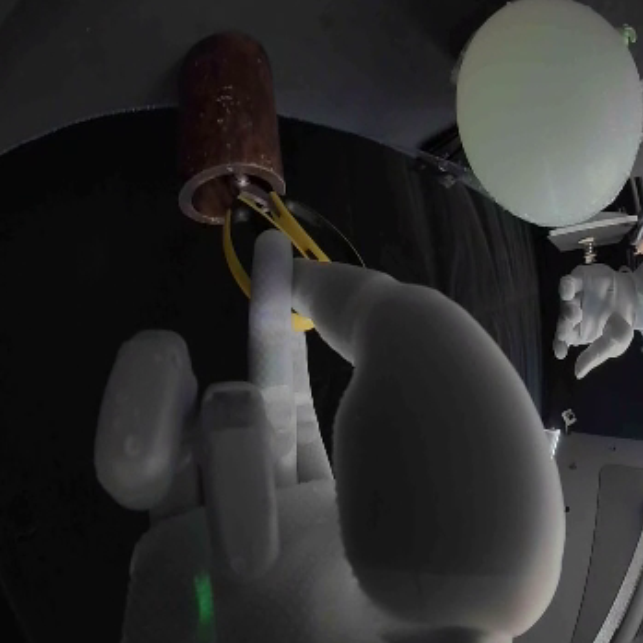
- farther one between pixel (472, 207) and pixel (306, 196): Pixel (472, 207)
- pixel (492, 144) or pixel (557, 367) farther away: Pixel (557, 367)
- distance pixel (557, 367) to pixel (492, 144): 2739 millimeters
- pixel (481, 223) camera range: 1116 millimeters
